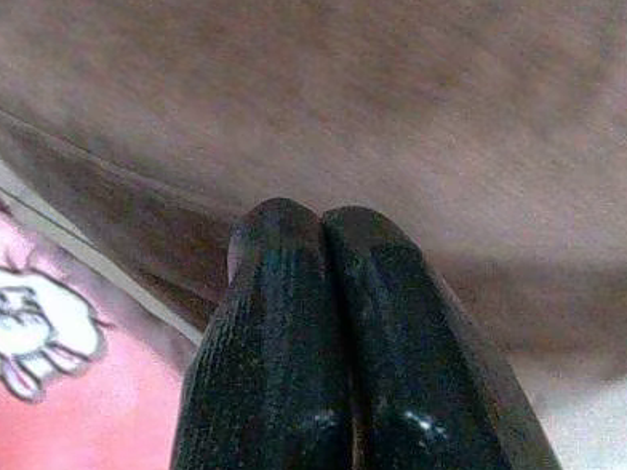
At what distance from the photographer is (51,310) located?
35.5cm

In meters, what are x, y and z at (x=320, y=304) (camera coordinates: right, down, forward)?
(0.001, 0.007, 0.070)

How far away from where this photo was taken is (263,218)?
87mm

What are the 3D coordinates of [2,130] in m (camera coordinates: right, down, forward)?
(-0.168, -0.056, 0.334)

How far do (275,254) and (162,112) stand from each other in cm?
20.8

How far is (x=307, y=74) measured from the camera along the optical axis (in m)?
0.25

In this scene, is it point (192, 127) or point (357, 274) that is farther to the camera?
point (192, 127)

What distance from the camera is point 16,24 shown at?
296mm

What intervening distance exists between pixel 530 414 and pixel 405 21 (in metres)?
0.21

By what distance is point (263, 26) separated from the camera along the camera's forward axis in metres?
0.26

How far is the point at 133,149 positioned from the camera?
0.28 metres

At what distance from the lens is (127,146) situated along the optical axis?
0.28 metres

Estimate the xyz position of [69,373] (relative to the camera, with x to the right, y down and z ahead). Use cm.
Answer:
(-13.2, 7.5, 34.7)

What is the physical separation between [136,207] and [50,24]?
9.6cm

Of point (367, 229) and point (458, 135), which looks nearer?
point (367, 229)

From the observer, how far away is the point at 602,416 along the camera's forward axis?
0.58 meters

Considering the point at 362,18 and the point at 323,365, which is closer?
the point at 323,365

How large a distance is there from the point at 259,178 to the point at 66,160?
113mm

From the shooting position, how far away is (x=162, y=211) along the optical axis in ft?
0.98

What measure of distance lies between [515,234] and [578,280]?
1.43 inches
